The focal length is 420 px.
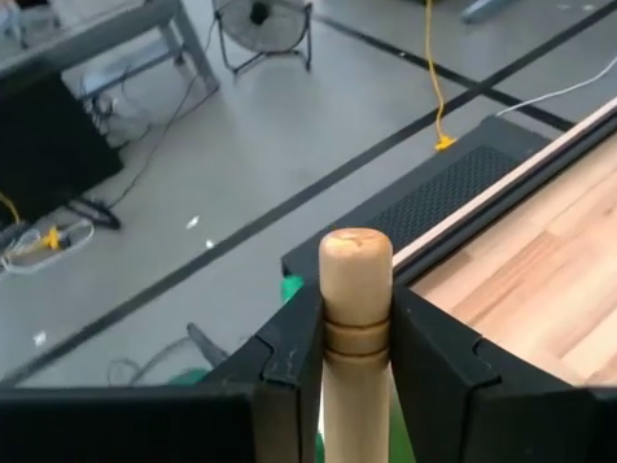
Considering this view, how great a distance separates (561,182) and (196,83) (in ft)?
8.515

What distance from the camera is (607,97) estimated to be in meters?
1.771

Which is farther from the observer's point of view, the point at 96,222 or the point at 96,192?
the point at 96,192

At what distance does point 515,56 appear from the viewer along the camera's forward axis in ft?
7.022

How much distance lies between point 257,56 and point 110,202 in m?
1.351

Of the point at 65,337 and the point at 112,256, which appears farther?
the point at 112,256

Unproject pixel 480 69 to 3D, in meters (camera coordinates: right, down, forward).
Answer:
(0.884, -0.834, 2.133)

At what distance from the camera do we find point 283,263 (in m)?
0.692

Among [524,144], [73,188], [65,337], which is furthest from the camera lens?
[73,188]

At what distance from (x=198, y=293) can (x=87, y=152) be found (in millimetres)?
1079

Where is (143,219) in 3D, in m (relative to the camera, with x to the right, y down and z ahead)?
(-0.757, -0.053, 1.937)

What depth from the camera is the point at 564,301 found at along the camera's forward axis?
36.9 cm

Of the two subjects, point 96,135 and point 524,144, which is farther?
point 96,135

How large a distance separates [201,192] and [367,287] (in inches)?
77.01

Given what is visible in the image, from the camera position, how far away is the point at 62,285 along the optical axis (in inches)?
69.82

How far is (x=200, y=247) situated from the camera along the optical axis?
1.738 m

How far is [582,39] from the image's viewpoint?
2.092 m

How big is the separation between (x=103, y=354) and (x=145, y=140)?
52.12 inches

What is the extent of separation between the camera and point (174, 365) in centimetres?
140.3

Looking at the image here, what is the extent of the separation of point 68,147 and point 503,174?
6.651 ft

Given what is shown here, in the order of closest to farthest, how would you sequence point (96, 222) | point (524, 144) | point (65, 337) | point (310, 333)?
point (310, 333) < point (524, 144) < point (65, 337) < point (96, 222)

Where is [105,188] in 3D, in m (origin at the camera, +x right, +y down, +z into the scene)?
(-1.041, -0.219, 2.171)

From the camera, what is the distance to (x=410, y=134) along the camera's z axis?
6.286ft
